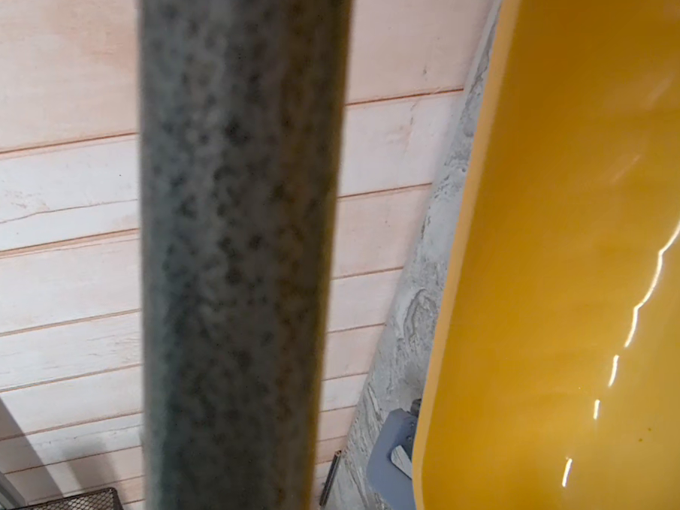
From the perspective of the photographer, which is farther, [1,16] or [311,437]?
[1,16]

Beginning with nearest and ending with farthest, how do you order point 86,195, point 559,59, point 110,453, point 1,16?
point 559,59
point 1,16
point 86,195
point 110,453

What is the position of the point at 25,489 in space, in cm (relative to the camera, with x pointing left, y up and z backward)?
(34.6, -24.1, -47.5)

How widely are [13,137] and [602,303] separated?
282 millimetres

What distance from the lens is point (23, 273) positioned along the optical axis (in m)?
0.30

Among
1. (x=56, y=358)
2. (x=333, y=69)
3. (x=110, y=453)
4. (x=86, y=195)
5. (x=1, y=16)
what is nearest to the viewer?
(x=333, y=69)

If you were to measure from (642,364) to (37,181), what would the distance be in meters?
0.30

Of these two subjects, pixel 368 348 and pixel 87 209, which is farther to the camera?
pixel 368 348

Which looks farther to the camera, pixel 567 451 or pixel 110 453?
pixel 110 453

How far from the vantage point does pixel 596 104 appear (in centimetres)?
17.1

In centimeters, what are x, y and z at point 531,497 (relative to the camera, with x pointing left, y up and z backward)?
(-8.4, -10.4, -24.6)

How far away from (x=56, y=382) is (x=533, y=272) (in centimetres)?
37.3

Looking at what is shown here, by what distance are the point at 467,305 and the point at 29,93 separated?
0.744ft

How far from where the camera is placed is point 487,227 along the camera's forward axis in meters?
0.18

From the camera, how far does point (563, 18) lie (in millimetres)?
155

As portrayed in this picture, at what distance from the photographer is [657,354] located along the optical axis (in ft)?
0.69

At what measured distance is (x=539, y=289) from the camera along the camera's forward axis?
20.2cm

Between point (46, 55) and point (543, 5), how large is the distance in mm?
211

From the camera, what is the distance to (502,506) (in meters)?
0.24

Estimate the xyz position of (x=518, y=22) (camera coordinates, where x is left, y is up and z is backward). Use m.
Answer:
(-0.043, 0.055, -0.151)

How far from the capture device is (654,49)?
16.8cm

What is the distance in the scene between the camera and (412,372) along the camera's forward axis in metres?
0.40

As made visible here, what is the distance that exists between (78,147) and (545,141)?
22.7 centimetres
